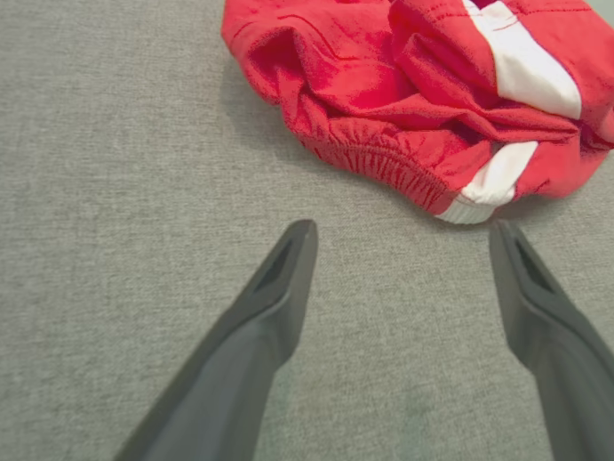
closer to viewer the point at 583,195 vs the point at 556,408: point at 556,408
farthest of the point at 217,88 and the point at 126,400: point at 217,88
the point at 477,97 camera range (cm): 17.9
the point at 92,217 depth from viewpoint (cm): 16.0
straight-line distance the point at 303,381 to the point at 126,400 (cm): 4.9
